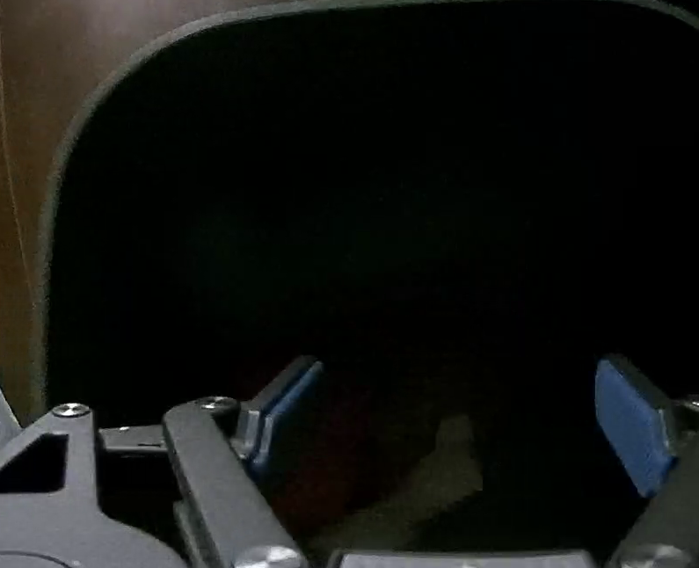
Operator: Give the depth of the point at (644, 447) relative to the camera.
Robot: 10.0 centimetres
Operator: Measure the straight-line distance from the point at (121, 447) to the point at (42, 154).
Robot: 47.3 centimetres
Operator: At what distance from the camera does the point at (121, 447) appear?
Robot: 9.8 centimetres
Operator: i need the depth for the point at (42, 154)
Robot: 50.0 centimetres
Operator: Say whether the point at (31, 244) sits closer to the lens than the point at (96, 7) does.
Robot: Yep
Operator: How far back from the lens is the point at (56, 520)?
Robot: 7.2 centimetres
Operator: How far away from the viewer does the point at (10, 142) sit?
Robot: 50.3 centimetres
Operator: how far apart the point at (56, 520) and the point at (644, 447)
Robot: 8.7 centimetres
